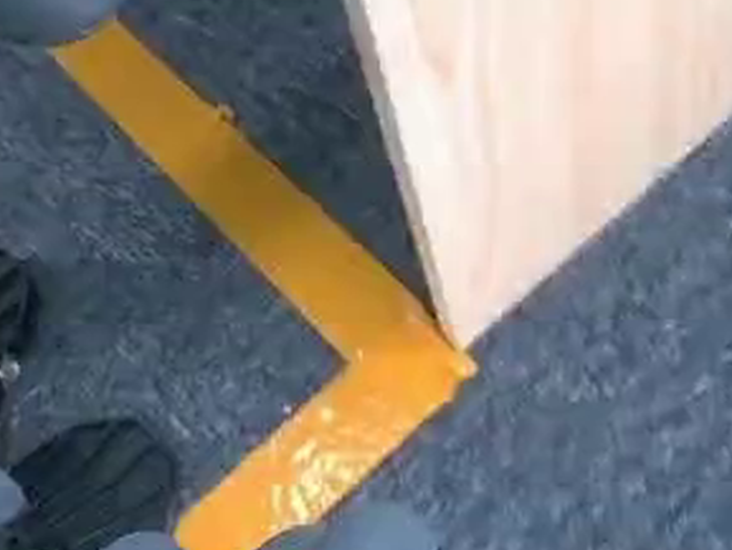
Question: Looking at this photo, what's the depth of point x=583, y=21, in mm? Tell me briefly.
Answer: The photo places point x=583, y=21 at a depth of 535 mm.

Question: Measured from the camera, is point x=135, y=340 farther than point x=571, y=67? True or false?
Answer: true

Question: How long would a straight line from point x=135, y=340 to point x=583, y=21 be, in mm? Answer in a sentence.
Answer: The real-world distance between point x=135, y=340 and point x=583, y=21 is approximately 358 mm.

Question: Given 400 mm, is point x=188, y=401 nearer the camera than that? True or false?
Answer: false

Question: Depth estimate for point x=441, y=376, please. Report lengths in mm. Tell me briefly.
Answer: The camera is separated from point x=441, y=376 by 693 mm.

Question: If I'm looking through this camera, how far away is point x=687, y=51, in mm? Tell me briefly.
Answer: From the lens, point x=687, y=51 is about 639 mm away.

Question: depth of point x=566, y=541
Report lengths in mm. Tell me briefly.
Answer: Measured from the camera, point x=566, y=541 is 640 mm away.

